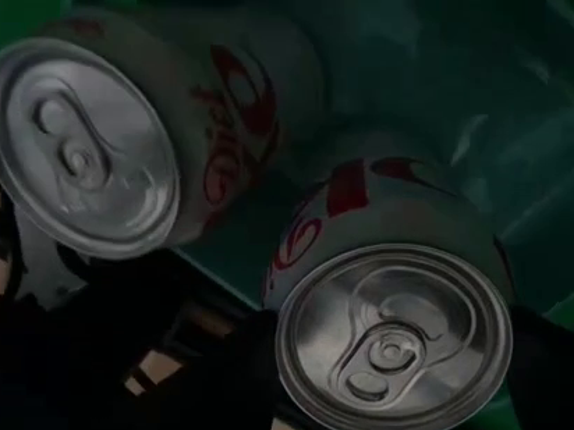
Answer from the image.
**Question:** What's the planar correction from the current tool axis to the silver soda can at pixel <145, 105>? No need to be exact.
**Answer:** Left 5 centimeters, up 5 centimeters

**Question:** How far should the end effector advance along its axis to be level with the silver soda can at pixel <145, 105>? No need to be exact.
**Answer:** 1 centimeter

